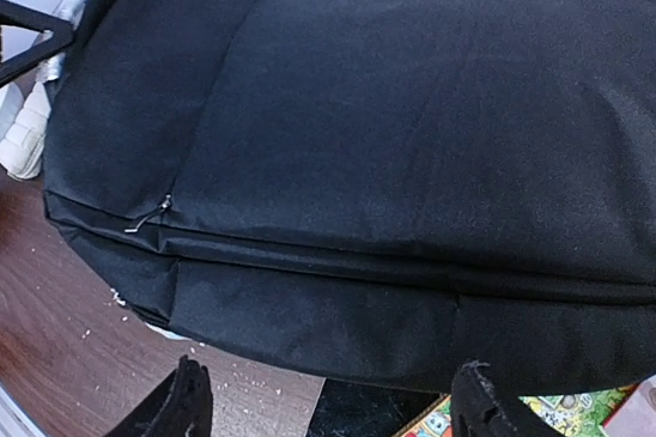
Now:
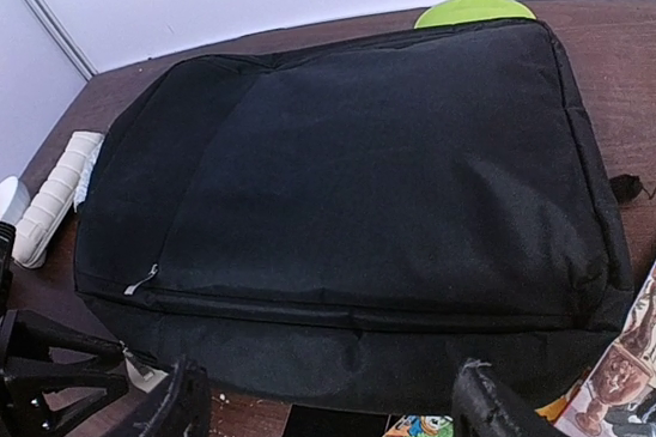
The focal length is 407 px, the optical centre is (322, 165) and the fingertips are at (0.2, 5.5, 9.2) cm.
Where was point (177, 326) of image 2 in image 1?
[199, 277]
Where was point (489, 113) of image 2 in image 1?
[610, 27]
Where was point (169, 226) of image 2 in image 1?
[185, 141]
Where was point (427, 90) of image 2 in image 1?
out of view
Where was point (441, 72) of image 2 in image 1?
out of view
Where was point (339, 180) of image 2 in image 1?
[431, 89]
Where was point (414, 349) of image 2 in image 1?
[522, 321]
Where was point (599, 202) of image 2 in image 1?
out of view
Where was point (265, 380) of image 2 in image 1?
[316, 352]
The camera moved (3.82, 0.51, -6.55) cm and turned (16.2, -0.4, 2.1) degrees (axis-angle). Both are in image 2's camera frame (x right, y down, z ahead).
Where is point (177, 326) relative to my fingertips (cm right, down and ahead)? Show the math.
In image 1: (199, 277)
Lens distortion: too large to triangulate
Depth by eye ~ 23.0 cm
Right of the camera ~ -9.0 cm
Down from the camera ~ 10.1 cm
From the fingertips = (right, down, depth) - fingertips = (-9.0, 10.1, 23.0) - (0.2, 5.5, 9.2) = (-9.2, 4.6, 13.8) cm
Between the fingers? no
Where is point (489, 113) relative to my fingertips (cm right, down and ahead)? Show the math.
In image 1: (610, 27)
Lens distortion: too large to triangulate
Depth by eye ~ 23.3 cm
Right of the camera ~ 10.2 cm
Down from the camera ~ -3.2 cm
From the fingertips = (right, down, depth) - fingertips = (10.2, -3.2, 23.3) - (0.2, 5.5, 9.2) = (10.0, -8.7, 14.1) cm
Between the fingers? no
